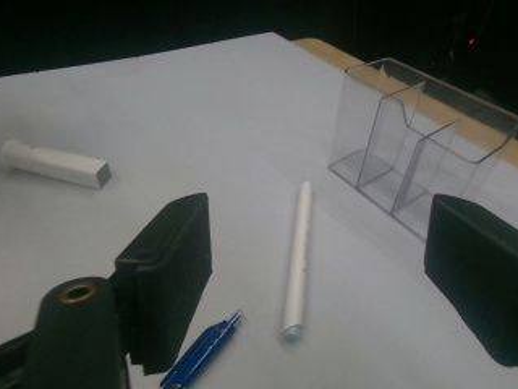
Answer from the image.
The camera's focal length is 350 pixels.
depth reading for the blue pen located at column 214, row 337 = 0.214 metres
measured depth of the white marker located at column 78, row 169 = 0.299 metres
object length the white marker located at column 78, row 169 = 0.094 metres
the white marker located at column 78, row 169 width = 0.024 metres
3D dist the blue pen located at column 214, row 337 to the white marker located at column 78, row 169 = 0.191 metres
